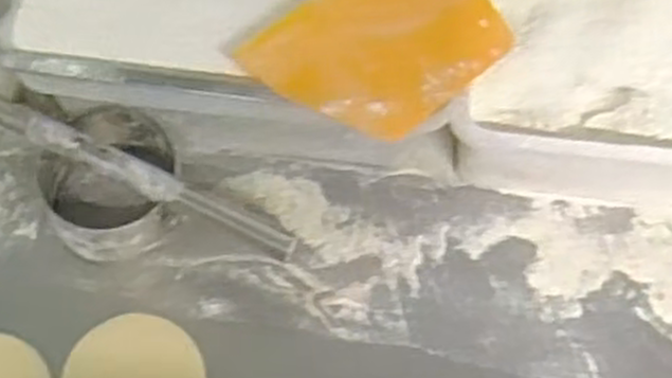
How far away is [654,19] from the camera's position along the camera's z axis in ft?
2.51

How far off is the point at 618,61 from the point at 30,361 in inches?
20.97

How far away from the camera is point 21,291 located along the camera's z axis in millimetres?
648

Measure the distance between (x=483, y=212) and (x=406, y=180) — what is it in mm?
66

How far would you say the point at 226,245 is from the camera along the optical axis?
66.5 centimetres

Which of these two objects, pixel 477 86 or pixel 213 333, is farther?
pixel 477 86

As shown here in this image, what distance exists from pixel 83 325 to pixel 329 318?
190 millimetres

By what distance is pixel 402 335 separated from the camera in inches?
25.72

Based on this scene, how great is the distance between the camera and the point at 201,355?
627mm

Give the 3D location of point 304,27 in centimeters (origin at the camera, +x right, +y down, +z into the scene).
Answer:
(-2.4, -12.3, 64.1)

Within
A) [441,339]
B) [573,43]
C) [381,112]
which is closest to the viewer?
[381,112]

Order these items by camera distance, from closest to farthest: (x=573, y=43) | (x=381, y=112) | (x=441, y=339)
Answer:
(x=381, y=112)
(x=441, y=339)
(x=573, y=43)

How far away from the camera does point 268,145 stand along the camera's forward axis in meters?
0.70

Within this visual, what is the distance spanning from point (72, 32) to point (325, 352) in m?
0.32

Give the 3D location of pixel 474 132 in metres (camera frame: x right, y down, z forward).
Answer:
(0.097, -0.040, 0.621)

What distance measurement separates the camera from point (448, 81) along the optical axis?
0.62 meters

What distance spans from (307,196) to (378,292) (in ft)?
0.32

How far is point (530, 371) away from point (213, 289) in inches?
9.47

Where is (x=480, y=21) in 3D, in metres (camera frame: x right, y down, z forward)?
(0.108, -0.126, 0.652)

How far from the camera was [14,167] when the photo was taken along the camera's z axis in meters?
0.70

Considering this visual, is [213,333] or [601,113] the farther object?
[601,113]

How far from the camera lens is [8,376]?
23.57 inches

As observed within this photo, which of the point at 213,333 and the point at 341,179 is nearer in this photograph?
the point at 213,333
